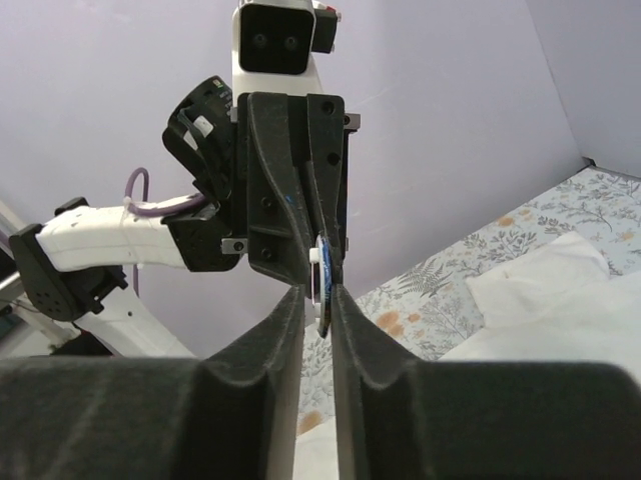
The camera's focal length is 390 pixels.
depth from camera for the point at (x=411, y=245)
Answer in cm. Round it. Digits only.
85

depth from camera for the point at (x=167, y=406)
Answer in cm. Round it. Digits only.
3

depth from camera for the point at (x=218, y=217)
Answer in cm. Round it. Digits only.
33

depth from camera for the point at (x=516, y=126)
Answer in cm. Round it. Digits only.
77

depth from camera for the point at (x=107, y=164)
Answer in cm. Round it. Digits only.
73

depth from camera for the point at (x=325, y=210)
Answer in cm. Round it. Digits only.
19

